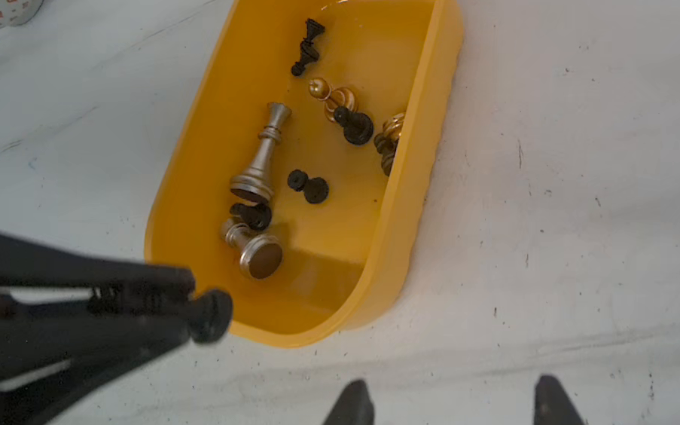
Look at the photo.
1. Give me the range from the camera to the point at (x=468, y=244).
About 29.9 centimeters
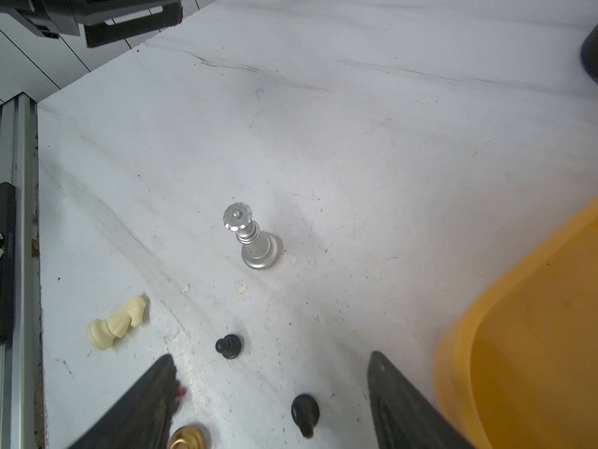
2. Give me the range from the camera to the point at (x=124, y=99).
About 32.6 centimeters
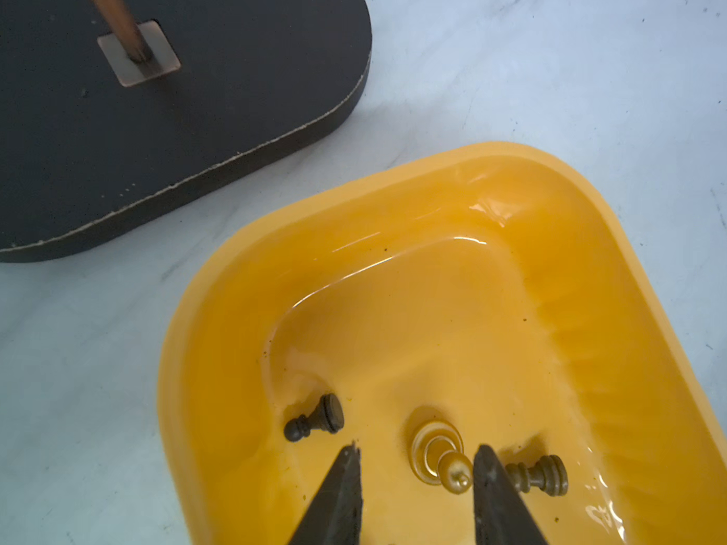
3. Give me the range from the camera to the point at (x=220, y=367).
About 12.0 centimeters
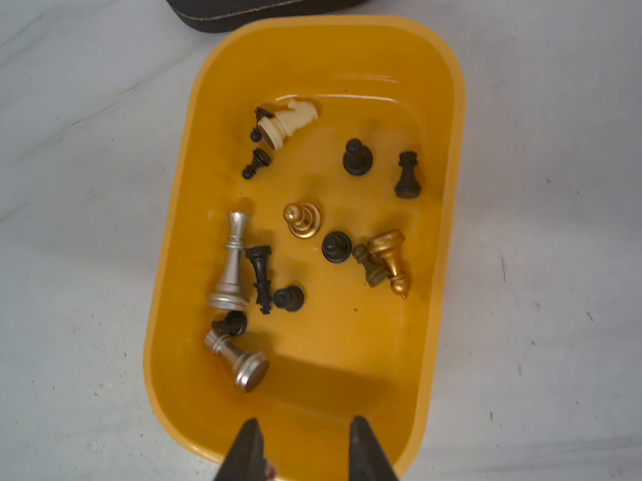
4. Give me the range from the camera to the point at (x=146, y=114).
About 30.6 centimeters
